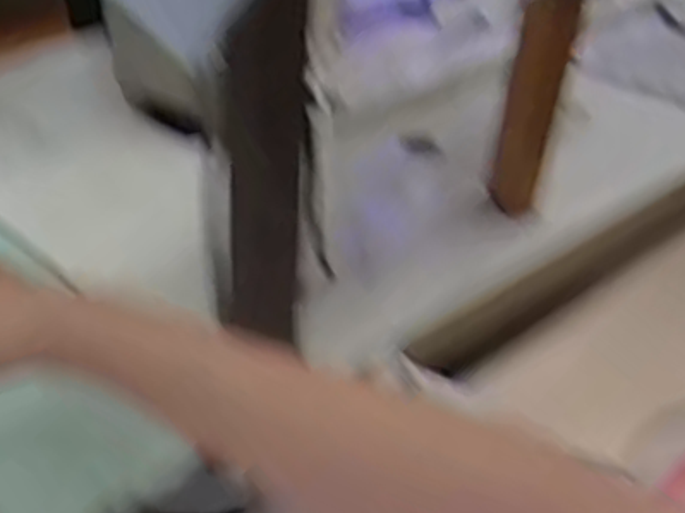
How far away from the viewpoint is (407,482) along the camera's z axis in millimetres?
338

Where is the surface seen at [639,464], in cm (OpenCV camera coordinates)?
(17.9, 12.6, 68.1)

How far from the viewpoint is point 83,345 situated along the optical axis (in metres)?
0.396

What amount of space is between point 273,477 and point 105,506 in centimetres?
22.7

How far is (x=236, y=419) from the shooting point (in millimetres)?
372

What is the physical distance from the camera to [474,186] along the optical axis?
857 mm

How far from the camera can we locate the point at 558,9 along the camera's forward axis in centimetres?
74.8

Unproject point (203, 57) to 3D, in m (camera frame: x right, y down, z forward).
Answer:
(-0.060, -0.086, 0.469)

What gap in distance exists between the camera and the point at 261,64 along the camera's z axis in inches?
18.34

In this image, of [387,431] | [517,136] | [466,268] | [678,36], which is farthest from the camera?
[678,36]

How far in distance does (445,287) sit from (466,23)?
32.8 centimetres

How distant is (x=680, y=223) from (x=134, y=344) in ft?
1.861

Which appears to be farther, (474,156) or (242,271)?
(474,156)

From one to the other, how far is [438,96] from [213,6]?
484 millimetres

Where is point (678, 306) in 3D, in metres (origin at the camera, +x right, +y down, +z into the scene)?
(0.243, 0.036, 0.813)

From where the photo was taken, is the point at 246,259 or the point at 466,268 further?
the point at 466,268

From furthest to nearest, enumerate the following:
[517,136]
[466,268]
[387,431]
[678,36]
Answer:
1. [678,36]
2. [466,268]
3. [517,136]
4. [387,431]

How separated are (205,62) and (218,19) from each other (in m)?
0.022

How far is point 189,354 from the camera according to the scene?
0.375m

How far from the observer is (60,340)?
0.401 meters

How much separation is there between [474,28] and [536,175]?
34.7 centimetres

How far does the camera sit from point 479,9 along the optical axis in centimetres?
108.7

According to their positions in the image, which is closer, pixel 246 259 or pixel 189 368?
pixel 189 368
